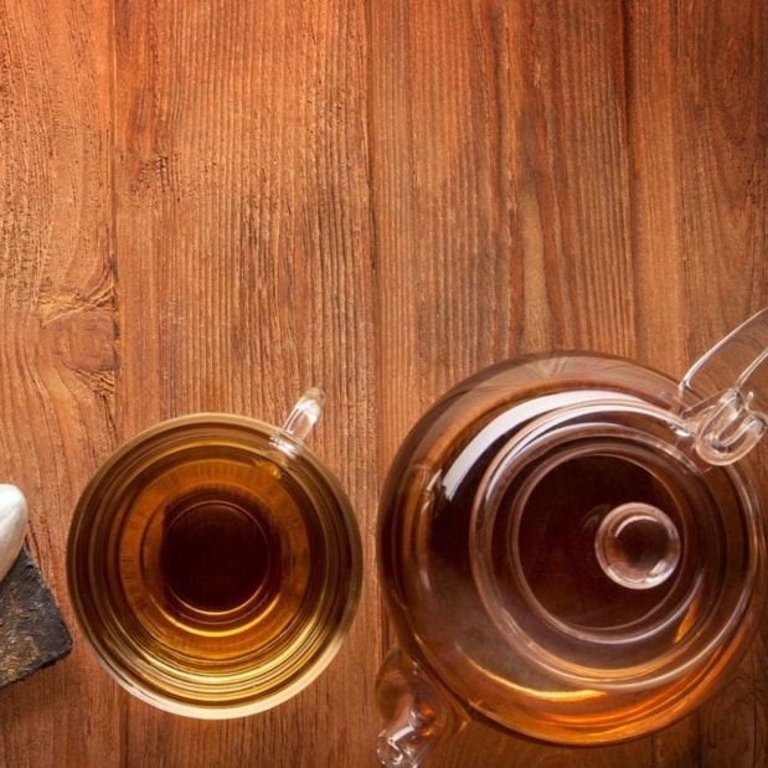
further back: the spot at pixel (478, 458) or the glass teacup located at (215, 563):
glass teacup located at (215, 563)
depth of the spot at pixel (638, 567) (centimeters):
35.5
nearest to cam (the spot at pixel (720, 540)|the spot at pixel (712, 289)):
spot at pixel (720, 540)
